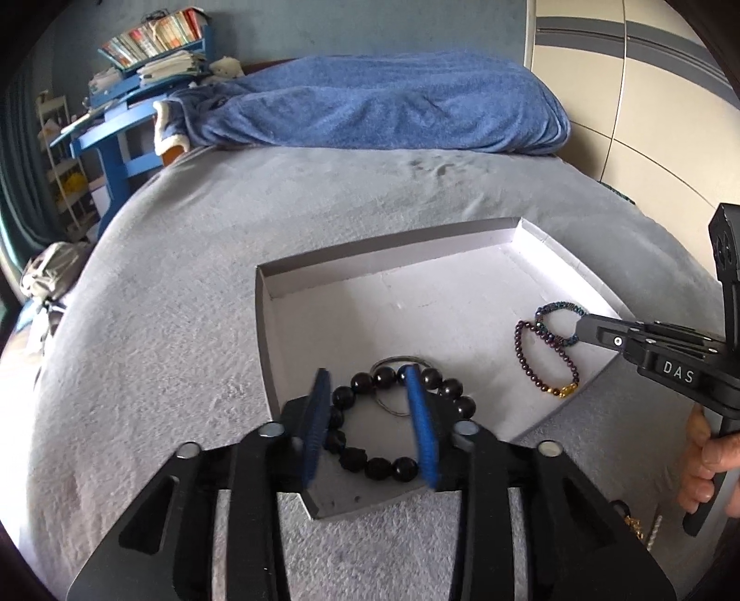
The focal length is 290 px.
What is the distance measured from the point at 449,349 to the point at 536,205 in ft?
1.298

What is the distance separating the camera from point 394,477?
5.20 inches

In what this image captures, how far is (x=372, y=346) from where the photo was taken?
205 mm

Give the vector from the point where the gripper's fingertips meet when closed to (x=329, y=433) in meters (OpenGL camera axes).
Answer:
(-0.022, -0.036, -0.016)

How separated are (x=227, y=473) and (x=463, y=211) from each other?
1.353 feet

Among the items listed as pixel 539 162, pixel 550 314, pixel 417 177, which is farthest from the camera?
pixel 539 162

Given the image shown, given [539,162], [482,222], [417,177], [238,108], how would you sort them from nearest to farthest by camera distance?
[482,222] < [417,177] < [238,108] < [539,162]

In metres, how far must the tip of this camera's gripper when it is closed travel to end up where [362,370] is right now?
0.060

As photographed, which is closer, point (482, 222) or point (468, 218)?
point (482, 222)

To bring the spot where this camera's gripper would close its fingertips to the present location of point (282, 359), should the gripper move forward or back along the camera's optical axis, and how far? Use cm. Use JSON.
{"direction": "forward", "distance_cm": 6.3}

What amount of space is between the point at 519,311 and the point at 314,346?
0.583ft

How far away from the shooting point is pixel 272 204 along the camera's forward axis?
0.386 meters

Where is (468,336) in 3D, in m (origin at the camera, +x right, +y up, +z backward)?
(0.076, -0.024, -0.211)

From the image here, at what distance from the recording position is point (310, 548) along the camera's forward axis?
0.106 metres

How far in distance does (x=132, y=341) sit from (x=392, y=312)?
23.8cm

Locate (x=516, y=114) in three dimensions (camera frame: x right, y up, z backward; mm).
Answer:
(463, 608, -665)

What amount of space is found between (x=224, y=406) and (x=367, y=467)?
0.103 metres

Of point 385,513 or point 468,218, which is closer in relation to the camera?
point 385,513

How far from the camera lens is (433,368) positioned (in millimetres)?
177

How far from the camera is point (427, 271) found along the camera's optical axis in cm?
26.6

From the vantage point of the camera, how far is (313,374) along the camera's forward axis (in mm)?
186

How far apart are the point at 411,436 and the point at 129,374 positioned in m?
0.224

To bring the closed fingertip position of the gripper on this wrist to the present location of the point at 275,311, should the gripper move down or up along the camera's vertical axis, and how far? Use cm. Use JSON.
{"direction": "up", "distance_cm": 3.0}

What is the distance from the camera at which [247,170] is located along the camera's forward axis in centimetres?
53.0

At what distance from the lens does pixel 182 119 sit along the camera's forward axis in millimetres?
554

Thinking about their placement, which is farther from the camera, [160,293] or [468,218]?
[468,218]

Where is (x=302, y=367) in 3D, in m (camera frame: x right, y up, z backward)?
(-0.047, -0.042, -0.190)
